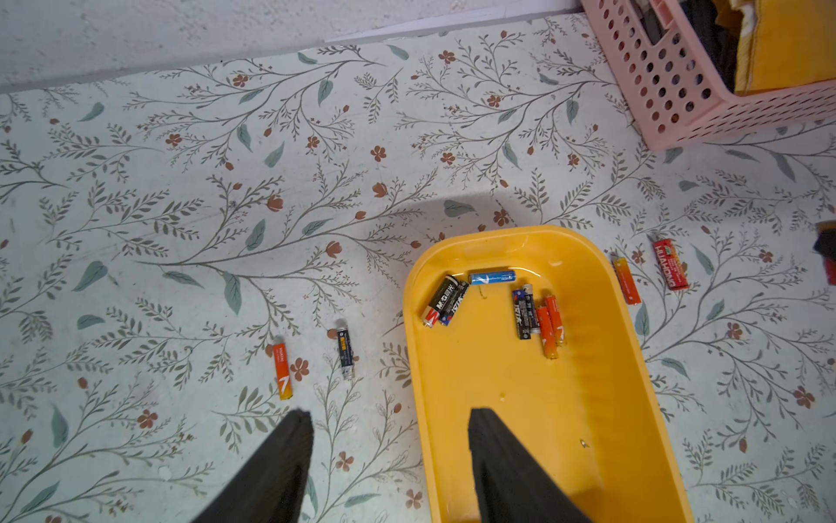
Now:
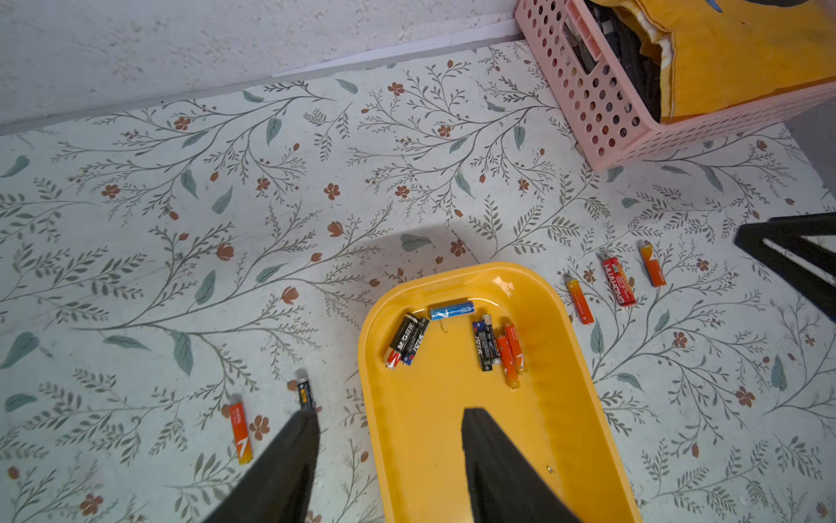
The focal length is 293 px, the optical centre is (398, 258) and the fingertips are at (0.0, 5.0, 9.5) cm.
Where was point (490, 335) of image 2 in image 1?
[530, 305]
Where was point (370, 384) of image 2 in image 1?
[412, 338]
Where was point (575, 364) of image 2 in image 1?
[626, 339]
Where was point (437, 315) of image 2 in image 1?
[478, 280]
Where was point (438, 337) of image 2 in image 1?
[477, 302]
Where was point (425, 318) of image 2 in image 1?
[465, 281]
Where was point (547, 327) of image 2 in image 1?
[593, 300]
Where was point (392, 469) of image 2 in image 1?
[428, 421]
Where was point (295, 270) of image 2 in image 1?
[339, 226]
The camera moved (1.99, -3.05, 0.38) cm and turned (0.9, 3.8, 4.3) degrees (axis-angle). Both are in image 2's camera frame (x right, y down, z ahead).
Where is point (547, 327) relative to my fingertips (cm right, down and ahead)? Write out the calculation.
In image 1: (593, 300)
Lens distortion: small
With the camera's turn undone = (593, 300) rotated by (-0.9, -3.8, -4.3) degrees = (569, 289)
Shift in y = 289 - 327 = -38 px
Pixels from centre = 289 - 258 = 31 px
Depth = (focal length × move down - pixels from centre × move ahead) / shift = (293 × (-3.05) - 31 × 0.38) / (-38) = (-893.65 - 11.78) / (-38) = -905.43 / (-38) = 23.8 cm
Right of the camera ≈ 12.2 cm
Down from the camera ≈ 5.3 cm
From the fingertips = (right, down, depth) - fingertips = (12.2, 5.3, 23.8) - (0.0, 5.0, 9.5) = (12.2, 0.3, 14.3) cm
Would the fingertips close on that exact spot? no
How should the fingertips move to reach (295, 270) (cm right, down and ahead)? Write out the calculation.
In image 1: (339, 226)
Lens distortion: small, but non-square pixels can throw off triangulation
Depth ≈ 27.9 cm
Right of the camera = (x - centre x) × depth / focal length = (295 - 398) × 27.9 / 293 = -9.8 cm
Down from the camera = (y - centre y) × depth / focal length = (270 - 258) × 27.9 / 293 = 1.1 cm
From the fingertips = (right, down, depth) - fingertips = (-9.8, 1.1, 27.9) - (0.0, 5.0, 9.5) = (-9.8, -3.9, 18.4) cm
Would the fingertips close on that exact spot? no
